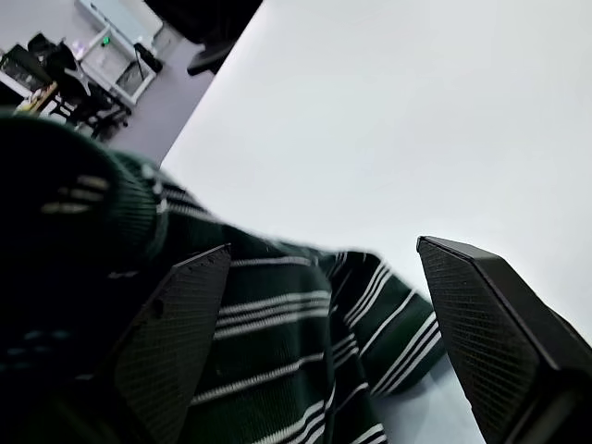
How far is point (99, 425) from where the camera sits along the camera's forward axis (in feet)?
0.160

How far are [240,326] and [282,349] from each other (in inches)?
0.76

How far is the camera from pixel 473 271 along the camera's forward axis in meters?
0.067

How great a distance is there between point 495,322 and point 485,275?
0.034 feet

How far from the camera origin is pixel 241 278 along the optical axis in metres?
0.109

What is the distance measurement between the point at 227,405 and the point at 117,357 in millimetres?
56

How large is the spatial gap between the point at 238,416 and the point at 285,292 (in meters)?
0.048

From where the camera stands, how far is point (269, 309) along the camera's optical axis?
0.366ft

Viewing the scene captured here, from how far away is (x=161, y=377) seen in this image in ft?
0.205

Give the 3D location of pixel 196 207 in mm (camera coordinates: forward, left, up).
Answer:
(94, 37, 10)

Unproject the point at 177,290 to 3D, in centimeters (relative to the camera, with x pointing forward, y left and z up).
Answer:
(6.9, 3.2, -1.3)

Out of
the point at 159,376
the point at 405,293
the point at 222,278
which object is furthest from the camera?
the point at 405,293

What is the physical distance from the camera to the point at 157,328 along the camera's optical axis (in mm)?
62

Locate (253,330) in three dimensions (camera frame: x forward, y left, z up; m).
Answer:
(0.106, 0.020, -0.035)

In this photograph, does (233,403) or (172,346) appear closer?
(172,346)

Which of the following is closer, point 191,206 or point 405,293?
point 191,206

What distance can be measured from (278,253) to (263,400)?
0.190ft

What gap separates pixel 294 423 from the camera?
0.340 feet

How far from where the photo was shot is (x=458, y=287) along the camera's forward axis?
0.074m

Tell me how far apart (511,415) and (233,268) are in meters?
0.090

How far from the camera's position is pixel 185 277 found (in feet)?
0.239

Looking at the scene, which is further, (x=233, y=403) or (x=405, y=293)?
(x=405, y=293)

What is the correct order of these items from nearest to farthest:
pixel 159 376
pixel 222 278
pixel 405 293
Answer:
1. pixel 159 376
2. pixel 222 278
3. pixel 405 293
